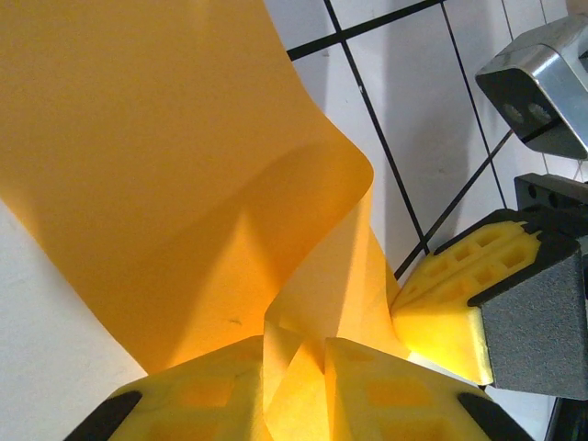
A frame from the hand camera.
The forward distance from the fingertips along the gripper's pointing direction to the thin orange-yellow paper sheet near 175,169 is 2.7cm.
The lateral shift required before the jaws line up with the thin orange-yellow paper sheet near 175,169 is 3.4cm to the left.
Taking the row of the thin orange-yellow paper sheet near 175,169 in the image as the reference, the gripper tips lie below it.
